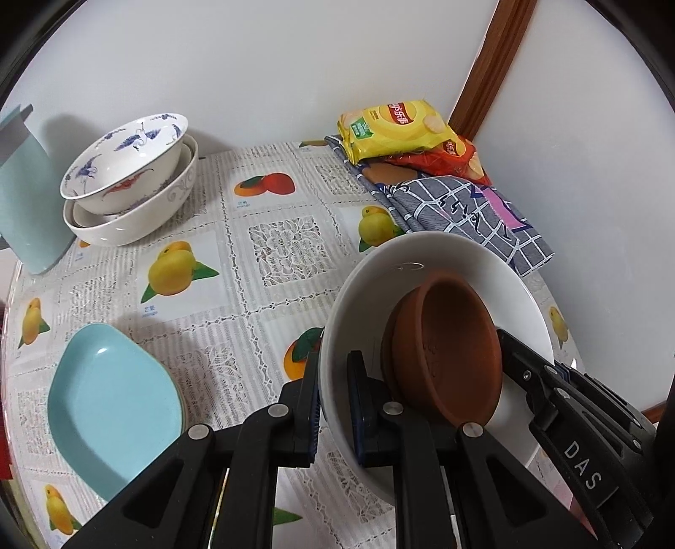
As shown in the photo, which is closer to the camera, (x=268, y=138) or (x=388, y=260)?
(x=388, y=260)

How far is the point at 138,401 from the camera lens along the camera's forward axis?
0.157m

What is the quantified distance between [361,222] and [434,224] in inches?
3.52

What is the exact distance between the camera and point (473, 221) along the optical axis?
326 mm

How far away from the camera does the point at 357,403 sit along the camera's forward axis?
81 mm

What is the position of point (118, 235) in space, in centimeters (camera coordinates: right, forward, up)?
(-21.9, 19.3, 6.0)

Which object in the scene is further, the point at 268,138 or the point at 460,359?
the point at 268,138

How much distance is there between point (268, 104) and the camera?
1.070 ft

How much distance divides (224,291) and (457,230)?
25.8 cm

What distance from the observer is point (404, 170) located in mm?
395

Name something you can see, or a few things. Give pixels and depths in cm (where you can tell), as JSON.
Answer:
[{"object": "fruit-print tablecloth", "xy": [261, 254], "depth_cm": 26.5}, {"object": "large white bowl", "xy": [380, 270], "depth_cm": 10.5}, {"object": "light blue plate", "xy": [114, 405]}, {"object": "blue-patterned bowl", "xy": [122, 156]}, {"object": "folded grey checked cloth", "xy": [464, 211], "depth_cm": 32.1}]

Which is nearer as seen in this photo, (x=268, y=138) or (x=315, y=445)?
(x=315, y=445)

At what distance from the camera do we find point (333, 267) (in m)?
0.275

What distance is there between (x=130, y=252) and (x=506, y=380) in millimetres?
368

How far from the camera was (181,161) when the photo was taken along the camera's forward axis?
24.3 centimetres

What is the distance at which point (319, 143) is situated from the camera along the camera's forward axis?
405mm

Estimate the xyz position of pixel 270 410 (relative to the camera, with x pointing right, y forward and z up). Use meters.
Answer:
(-0.020, 0.076, -0.038)

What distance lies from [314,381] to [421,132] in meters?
0.388
